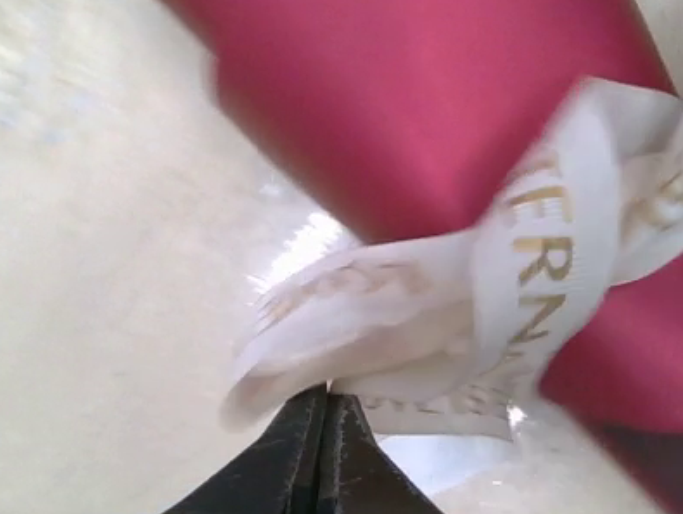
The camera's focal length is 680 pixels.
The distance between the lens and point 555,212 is 117mm.
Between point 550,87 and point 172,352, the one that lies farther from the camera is point 172,352.
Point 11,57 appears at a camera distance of 243mm.
